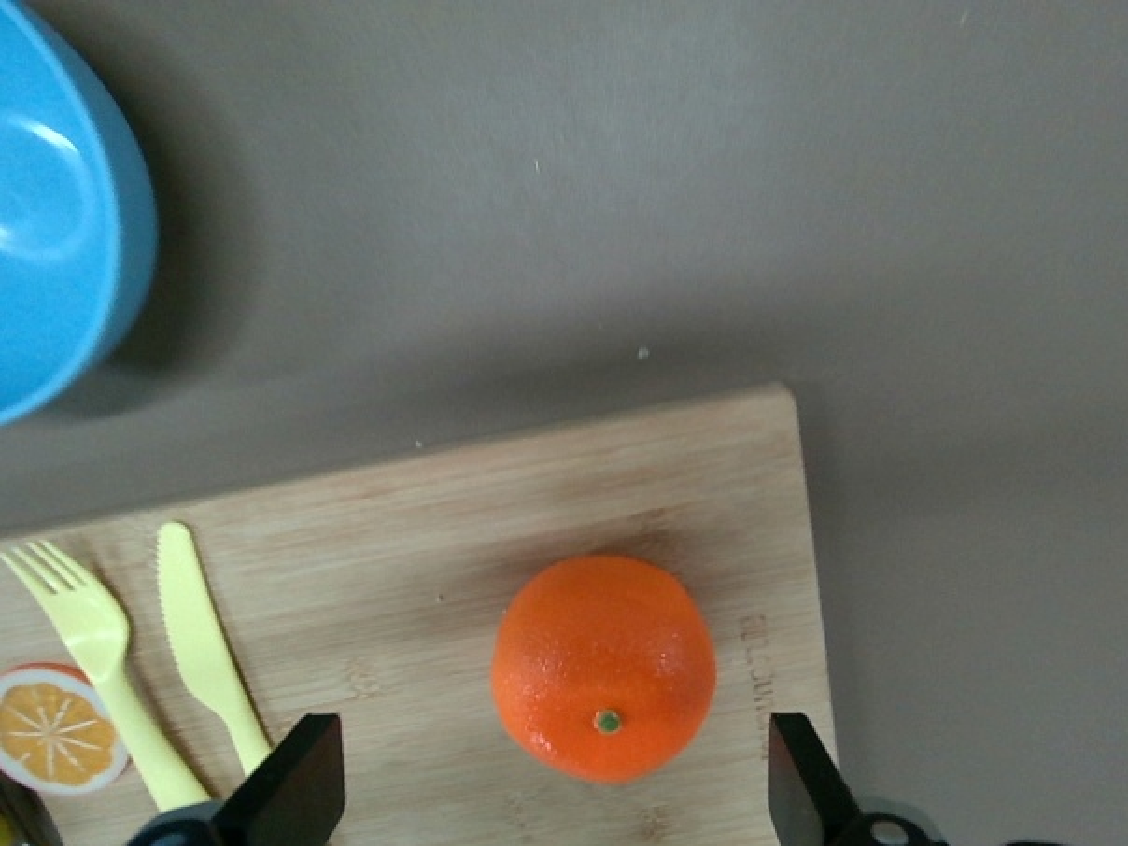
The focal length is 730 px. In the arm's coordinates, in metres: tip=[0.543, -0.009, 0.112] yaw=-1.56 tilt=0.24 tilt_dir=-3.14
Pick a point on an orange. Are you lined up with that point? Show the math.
Orange: at (602, 667)
Spot straight below the gripper: (571, 575)
Gap right in the picture ~ 0.010 m
Gap up in the picture ~ -0.019 m
Picture right, in the arm's axes = (cos(yaw), sin(yaw)) = (cos(-1.56), sin(-1.56)) = (0.011, -1.000)
Picture up, in the arm's axes = (-sin(yaw), cos(yaw)) = (1.000, 0.011)
Move = gap right * picture right + gap up * picture up = 0.010 * (0.011, -1.000) + (-0.019) * (1.000, 0.011) = (-0.019, -0.010) m
New position = tip + move = (0.543, -0.009) + (-0.019, -0.010) = (0.524, -0.019) m
Length of the move = sqrt((-0.019)**2 + (-0.010)**2) = 0.021 m
Lined up (within 0.02 m)? 0.021 >= 0.02, so no
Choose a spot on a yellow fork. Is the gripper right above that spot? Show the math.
Yellow fork: at (84, 637)
Spot straight below the gripper: (571, 575)
Gap right in the picture ~ -0.183 m
Gap up in the picture ~ -0.035 m
Picture right, in the arm's axes = (cos(yaw), sin(yaw)) = (cos(-1.56), sin(-1.56)) = (0.011, -1.000)
Picture up, in the arm's axes = (-sin(yaw), cos(yaw)) = (1.000, 0.011)
Move = gap right * picture right + gap up * picture up = -0.183 * (0.011, -1.000) + (-0.035) * (1.000, 0.011) = (-0.037, 0.183) m
New position = tip + move = (0.543, -0.009) + (-0.037, 0.183) = (0.506, 0.174) m
Length of the move = sqrt((-0.037)**2 + 0.183**2) = 0.187 m
Lined up (within 0.02 m)? 0.187 >= 0.02, so no
